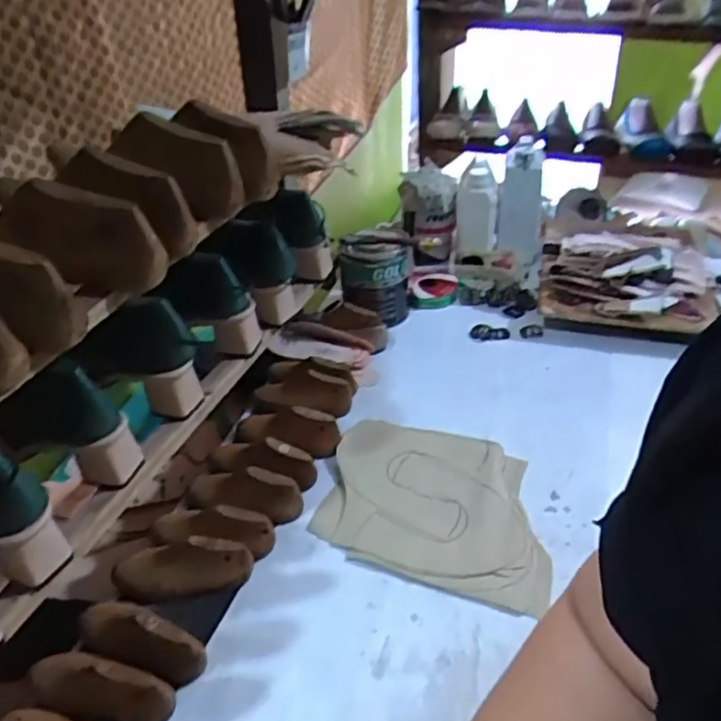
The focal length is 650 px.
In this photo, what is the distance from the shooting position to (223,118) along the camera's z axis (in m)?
0.68

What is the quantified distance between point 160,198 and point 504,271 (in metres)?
0.68

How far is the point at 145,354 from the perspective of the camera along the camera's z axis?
0.69 metres

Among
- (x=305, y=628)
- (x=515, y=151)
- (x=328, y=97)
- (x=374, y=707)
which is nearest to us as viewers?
(x=374, y=707)

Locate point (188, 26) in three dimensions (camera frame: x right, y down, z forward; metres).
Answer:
(-0.297, -0.578, 1.124)

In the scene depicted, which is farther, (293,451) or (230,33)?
(230,33)

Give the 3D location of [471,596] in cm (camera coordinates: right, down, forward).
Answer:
(11.0, 23.6, 64.9)

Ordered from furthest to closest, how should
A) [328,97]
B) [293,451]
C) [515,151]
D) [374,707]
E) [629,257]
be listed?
1. [328,97]
2. [515,151]
3. [629,257]
4. [293,451]
5. [374,707]

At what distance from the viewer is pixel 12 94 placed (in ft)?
2.76

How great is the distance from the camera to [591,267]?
1.02 metres

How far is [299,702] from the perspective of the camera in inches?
22.49

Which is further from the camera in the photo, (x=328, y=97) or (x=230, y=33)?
(x=328, y=97)

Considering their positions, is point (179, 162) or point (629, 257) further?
point (629, 257)

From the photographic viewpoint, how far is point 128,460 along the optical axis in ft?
2.13

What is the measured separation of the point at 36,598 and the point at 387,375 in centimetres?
53.3

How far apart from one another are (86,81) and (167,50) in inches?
7.58

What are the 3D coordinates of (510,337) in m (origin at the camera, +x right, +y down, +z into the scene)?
(0.232, -0.036, 1.006)

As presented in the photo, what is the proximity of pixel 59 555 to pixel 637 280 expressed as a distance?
2.824ft

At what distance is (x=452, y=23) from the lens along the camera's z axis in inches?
54.41

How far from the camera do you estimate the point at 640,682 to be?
385 mm

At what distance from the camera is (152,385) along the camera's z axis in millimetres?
700

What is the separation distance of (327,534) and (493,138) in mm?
1046

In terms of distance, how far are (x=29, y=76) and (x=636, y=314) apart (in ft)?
2.95
